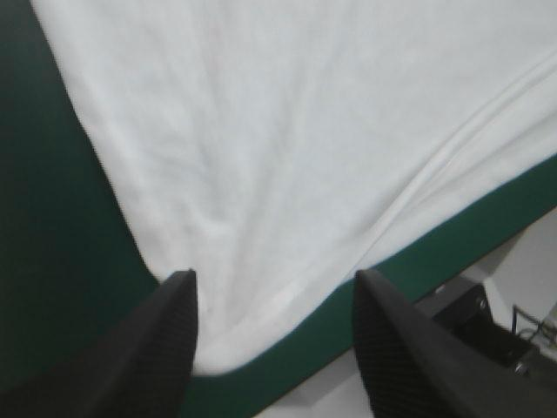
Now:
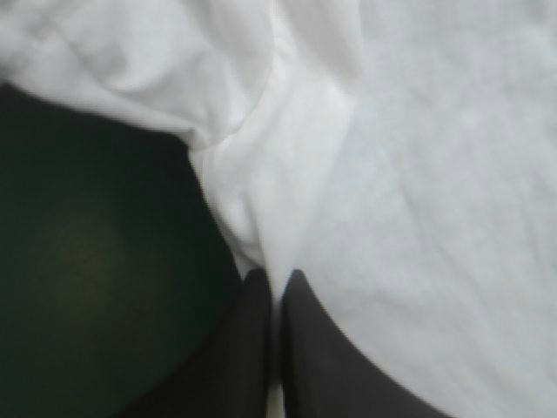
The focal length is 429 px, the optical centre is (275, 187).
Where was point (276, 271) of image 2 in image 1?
moved
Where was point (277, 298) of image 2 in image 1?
on the gripper
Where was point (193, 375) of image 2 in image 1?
on the gripper
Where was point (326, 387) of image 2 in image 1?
on the gripper
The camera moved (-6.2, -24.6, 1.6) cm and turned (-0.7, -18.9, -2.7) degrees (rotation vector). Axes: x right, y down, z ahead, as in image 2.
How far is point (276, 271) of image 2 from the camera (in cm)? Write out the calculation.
Same point in image 1: it moved, so can't triangulate
Depth by eye: about 11.3 cm
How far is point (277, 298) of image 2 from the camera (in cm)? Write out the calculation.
Same point in image 1: it moves with the camera, so can't triangulate
Depth by eye: about 10.4 cm
